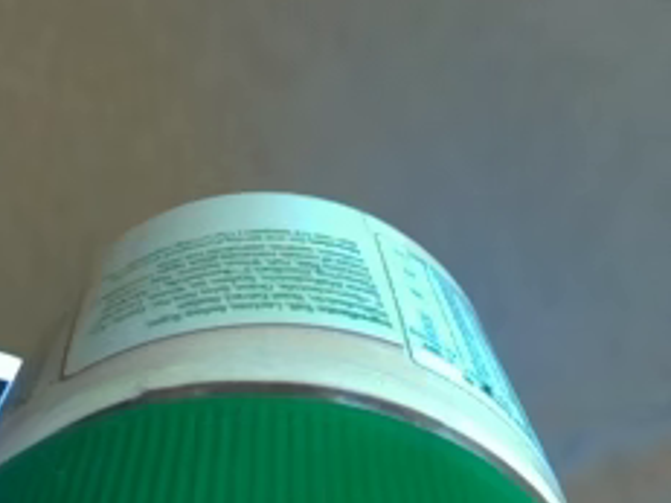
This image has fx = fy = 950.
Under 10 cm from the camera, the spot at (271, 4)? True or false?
false
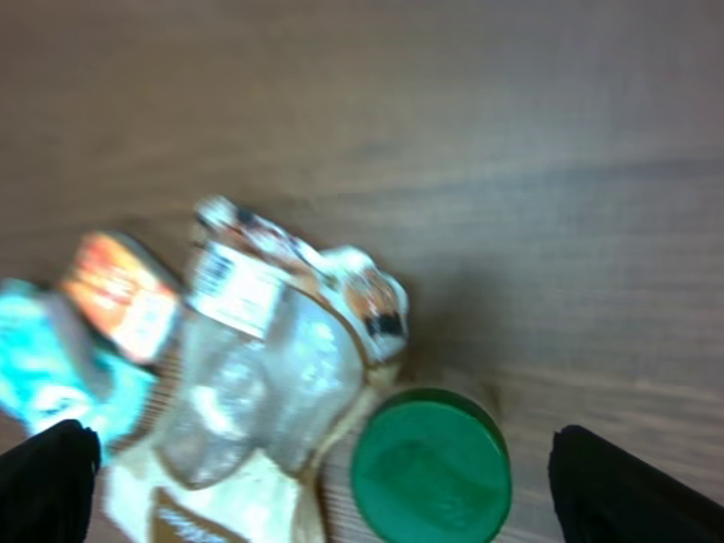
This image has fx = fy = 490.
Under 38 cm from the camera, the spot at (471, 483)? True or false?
true
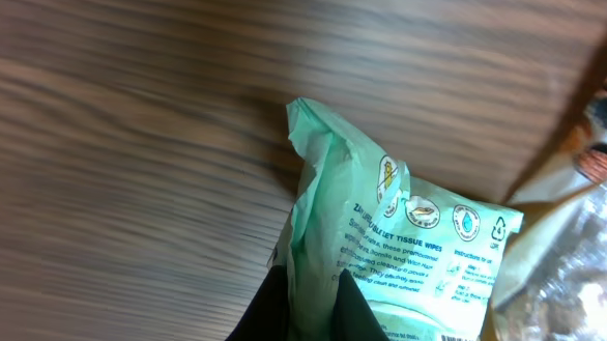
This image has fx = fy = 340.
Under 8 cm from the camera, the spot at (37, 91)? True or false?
false
